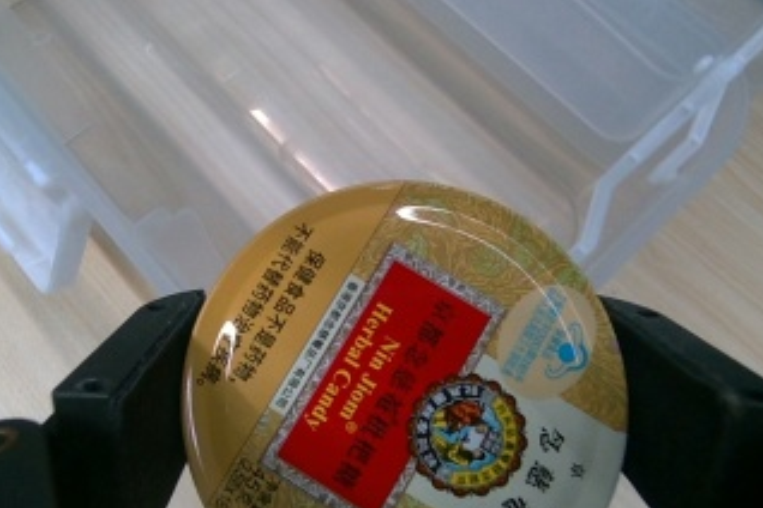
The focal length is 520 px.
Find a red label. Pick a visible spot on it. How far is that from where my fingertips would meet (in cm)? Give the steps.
Where the fingertips would meet: at (381, 312), depth ~ 11.2 cm
Red label: at (416, 331), depth ~ 7.8 cm
Forward = object depth - fingertip depth = 7.8 - 11.2 = -3.4 cm
Right of the fingertips ~ 0.3 cm
Down from the fingertips ~ 0.1 cm
Total distance = sqrt(forward**2 + right**2 + down**2) = sqrt((-3.4)**2 + 0.3**2 + 0.1**2) = 3.4 cm
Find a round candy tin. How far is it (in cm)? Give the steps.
Position in the image: (406, 386)
Opposite edges: (188, 375), (622, 375)
Span in the image = 622 - 188 = 434 px
True span ~ 6.6 cm
Distance from the camera = focal length * true span / span in the image = 520 * 6.6 / 434 = 7.9 cm
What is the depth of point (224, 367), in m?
0.078
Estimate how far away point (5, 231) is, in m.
0.193
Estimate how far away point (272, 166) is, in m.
0.269
